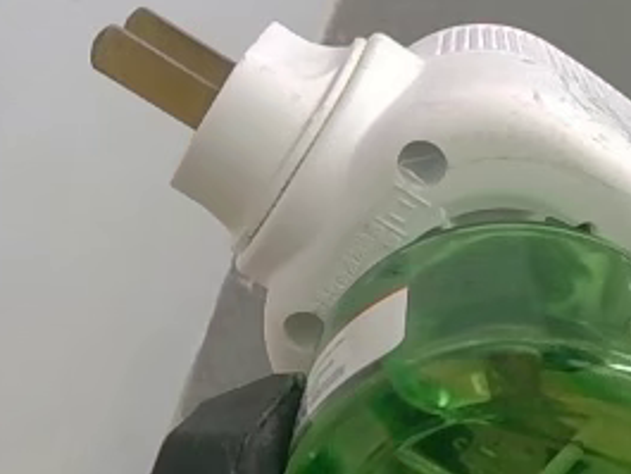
Question: Give me the range from the camera to the spot at x=451, y=267.
Answer: Depth: 89 mm.

Question: Identify the one closer to the camera: the spot at x=372, y=253 or the spot at x=22, y=179.
Answer: It's the spot at x=372, y=253.

Question: Quick one: depth of the spot at x=32, y=387?
Answer: Around 413 mm.

Question: how far is the spot at x=451, y=267 from the spot at x=375, y=115 in real life
Answer: About 23 mm apart.

Question: Is the spot at x=375, y=115 more remote from the camera than the spot at x=275, y=465? (Y/N)
Answer: Y.

Question: does the spot at x=446, y=270 sit further than 67 mm away from the lens
(Y/N)
Answer: Y.

Question: How far are the spot at x=446, y=270 and the spot at x=32, y=387 from each other?
Answer: roughly 355 mm

